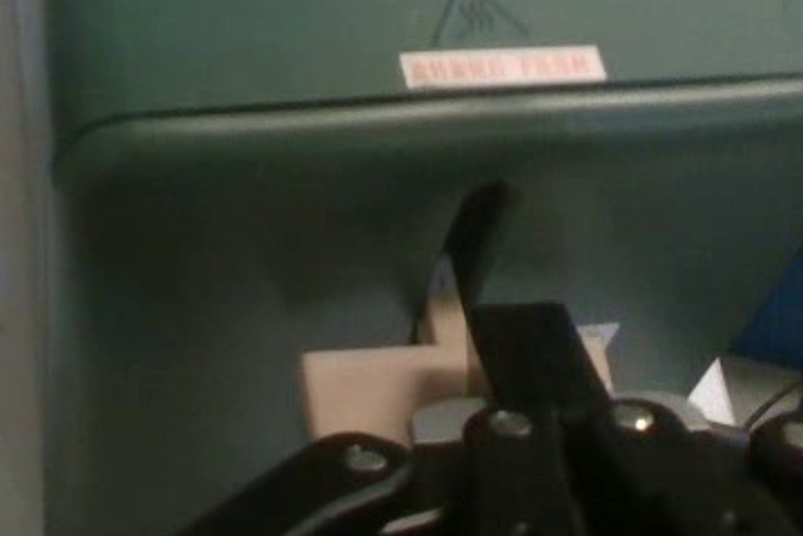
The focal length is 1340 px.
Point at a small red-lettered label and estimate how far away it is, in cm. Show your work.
Pixel: (500, 68)
Endpoints: (402, 71), (603, 64)
Size in pixels = sqrt((603 - 402)^2 + (71 - 64)^2) = 201 px
Real size ≈ 2.8 cm
Depth = focal length * real size / size in pixels = 1340 * 2.8 / 201 = 18.7 cm
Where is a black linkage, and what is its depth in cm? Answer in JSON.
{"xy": [529, 519], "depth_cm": 11.7}
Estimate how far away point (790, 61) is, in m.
0.19
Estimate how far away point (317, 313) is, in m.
0.20
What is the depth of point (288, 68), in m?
0.17
